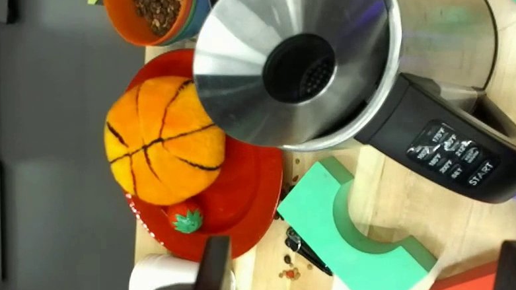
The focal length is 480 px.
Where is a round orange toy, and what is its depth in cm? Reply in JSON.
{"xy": [165, 141], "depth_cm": 50.0}
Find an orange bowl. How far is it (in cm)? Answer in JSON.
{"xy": [130, 24], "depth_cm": 54.9}
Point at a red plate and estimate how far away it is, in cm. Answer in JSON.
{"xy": [238, 202], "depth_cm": 57.9}
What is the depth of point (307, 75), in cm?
25.2
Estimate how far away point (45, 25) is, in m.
2.100
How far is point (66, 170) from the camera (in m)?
2.246
